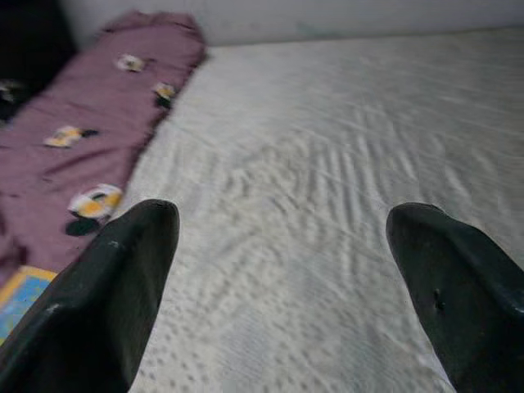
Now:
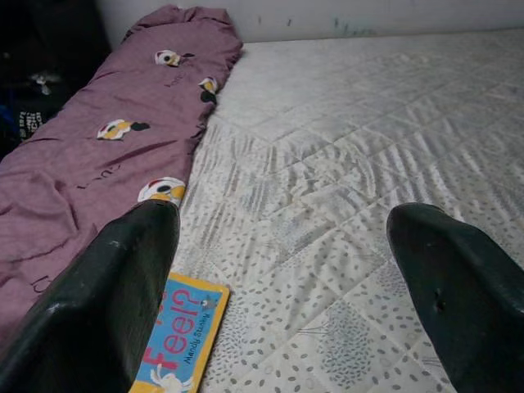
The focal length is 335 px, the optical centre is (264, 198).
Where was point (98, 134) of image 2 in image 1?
[46, 141]
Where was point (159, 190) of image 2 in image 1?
[93, 197]
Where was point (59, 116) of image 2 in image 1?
[11, 123]
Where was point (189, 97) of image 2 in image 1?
[142, 102]
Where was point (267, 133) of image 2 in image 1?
[214, 139]
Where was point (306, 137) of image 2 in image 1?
[250, 142]
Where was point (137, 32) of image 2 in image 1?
[100, 37]
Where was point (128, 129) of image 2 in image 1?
[75, 136]
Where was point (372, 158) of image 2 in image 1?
[310, 162]
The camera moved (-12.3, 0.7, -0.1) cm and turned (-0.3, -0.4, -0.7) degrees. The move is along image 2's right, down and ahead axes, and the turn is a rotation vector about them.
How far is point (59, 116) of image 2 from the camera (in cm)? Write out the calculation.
In image 1: (11, 123)
Lens distortion: small
Without the rotation = (11, 123) rotated by (0.3, 0.4, 0.7) degrees = (15, 118)
Parallax in x = 15 - 59 = -44 px
Pixels from centre = 15 - 264 = -249 px
Depth = (focal length * move right - pixels from centre * move ahead) / parallax = (335 * (-12.3) - (-249) * (-0.1)) / (-44) = (-4120.5 - 24.9) / (-44) = -4145.4 / (-44) = 94.2 cm
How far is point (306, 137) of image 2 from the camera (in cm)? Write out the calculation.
In image 1: (250, 142)
Lens distortion: small
Without the rotation = (250, 142) rotated by (0.3, 0.4, 0.7) degrees = (253, 140)
Parallax in x = 253 - 306 = -53 px
Pixels from centre = 253 - 264 = -11 px
Depth = (focal length * move right - pixels from centre * move ahead) / parallax = (335 * (-12.3) - (-11) * (-0.1)) / (-53) = (-4120.5 - 1.1) / (-53) = -4121.6 / (-53) = 77.8 cm
